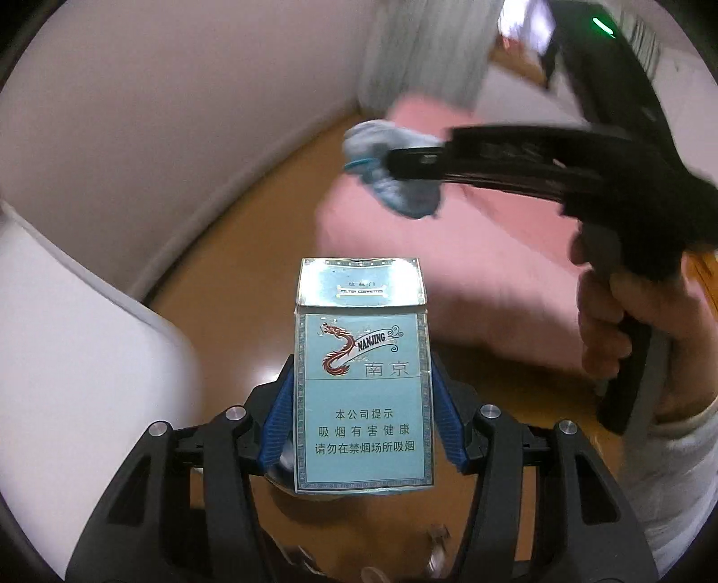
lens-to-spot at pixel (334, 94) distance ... 169.8 centimeters
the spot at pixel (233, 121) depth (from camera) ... 87.9 centimeters
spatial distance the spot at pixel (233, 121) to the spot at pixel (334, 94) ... 119.4 centimeters
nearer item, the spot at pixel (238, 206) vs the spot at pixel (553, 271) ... the spot at pixel (553, 271)
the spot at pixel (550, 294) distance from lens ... 62.2 centimeters
